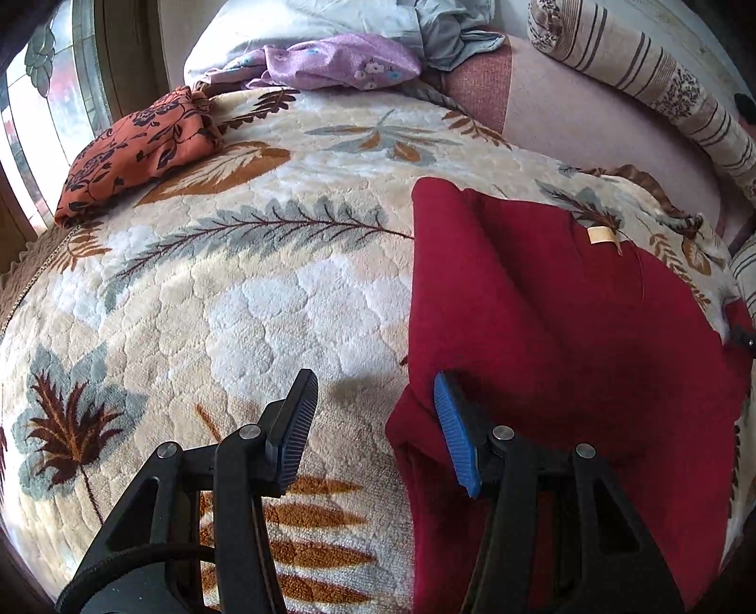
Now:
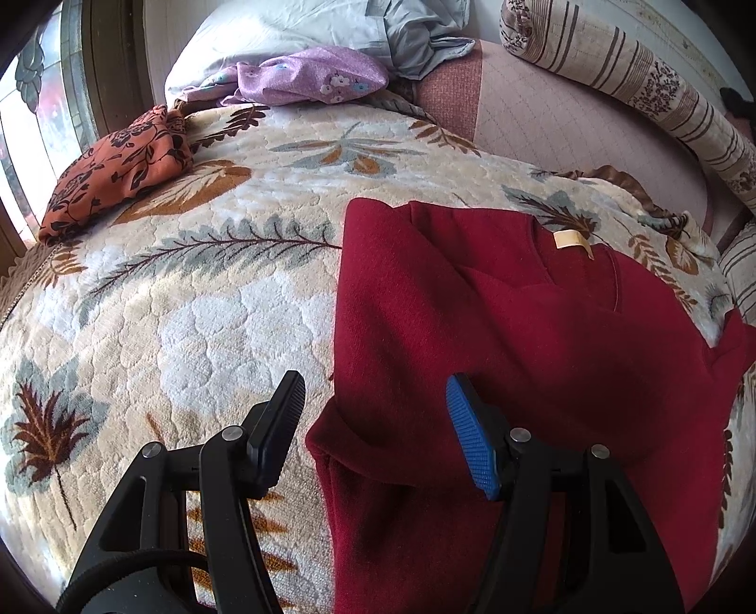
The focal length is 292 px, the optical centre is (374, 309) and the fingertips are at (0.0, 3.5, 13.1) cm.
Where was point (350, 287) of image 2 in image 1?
[424, 271]
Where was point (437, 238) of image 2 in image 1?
[488, 227]
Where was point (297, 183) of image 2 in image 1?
[341, 167]
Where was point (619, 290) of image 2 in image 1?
[644, 286]
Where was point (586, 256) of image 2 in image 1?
[615, 252]
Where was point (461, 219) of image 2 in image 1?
[506, 211]
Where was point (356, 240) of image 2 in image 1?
[429, 221]
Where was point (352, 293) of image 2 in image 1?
[426, 277]
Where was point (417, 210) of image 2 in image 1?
[473, 198]
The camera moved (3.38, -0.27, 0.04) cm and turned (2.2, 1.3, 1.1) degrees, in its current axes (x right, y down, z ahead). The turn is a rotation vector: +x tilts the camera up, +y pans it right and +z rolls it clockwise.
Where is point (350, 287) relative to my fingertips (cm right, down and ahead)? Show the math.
Same point in image 1: (424, 271)
Lens distortion: small
Without the rotation = (424, 271) rotated by (-2.2, -1.3, -1.1) degrees = (416, 282)
Parallax in x = 416 − 350 = 66 px
Pixels from centre = 416 − 374 = 42 px
Depth = (focal length × move right − pixels from centre × move ahead) / parallax = (292 × 3.38 − 42 × 0.04) / 66 = (986.96 − 1.68) / 66 = 985.28 / 66 = 14.9 cm
Right of the camera = (x − centre x) × depth / focal length = (350 − 374) × 14.9 / 292 = -1.2 cm
Down from the camera = (y − centre y) × depth / focal length = (287 − 309) × 14.9 / 292 = -1.1 cm
From the fingertips = (right, down, depth) − fingertips = (-1.2, -1.1, 14.9) − (0.0, 3.5, 13.1) = (-1.2, -4.6, 1.8) cm
Is that point where the fingertips would close? no
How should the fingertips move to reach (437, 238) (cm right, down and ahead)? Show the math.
Same point in image 1: (488, 227)
Lens distortion: too large to triangulate
Depth ≈ 20.1 cm
Right of the camera ≈ 4.5 cm
Down from the camera ≈ -5.1 cm
From the fingertips = (right, down, depth) − fingertips = (4.5, -5.1, 20.1) − (0.0, 3.5, 13.1) = (4.5, -8.6, 7.0) cm
Is that point where the fingertips would close? no
